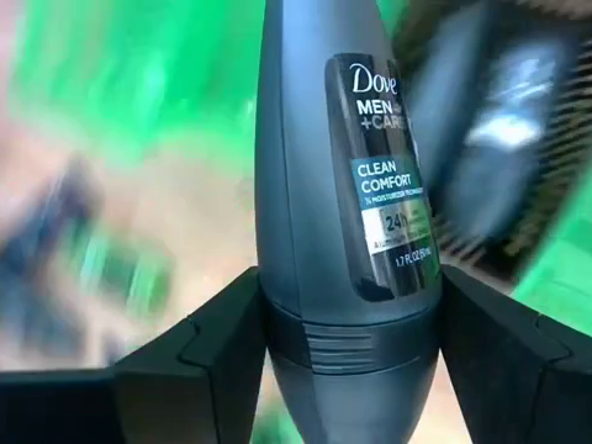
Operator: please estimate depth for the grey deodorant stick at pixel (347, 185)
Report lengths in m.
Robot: ~0.080 metres.
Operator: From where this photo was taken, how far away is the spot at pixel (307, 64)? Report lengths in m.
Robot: ~0.082 metres.
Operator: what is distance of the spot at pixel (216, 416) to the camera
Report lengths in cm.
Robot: ~6.3 centimetres.
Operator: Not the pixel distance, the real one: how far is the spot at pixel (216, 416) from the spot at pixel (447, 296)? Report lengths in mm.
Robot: ~55 millimetres.
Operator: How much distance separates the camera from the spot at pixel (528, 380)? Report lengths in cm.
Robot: ~6.2 centimetres.
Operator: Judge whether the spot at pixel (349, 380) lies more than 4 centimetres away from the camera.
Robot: Yes.
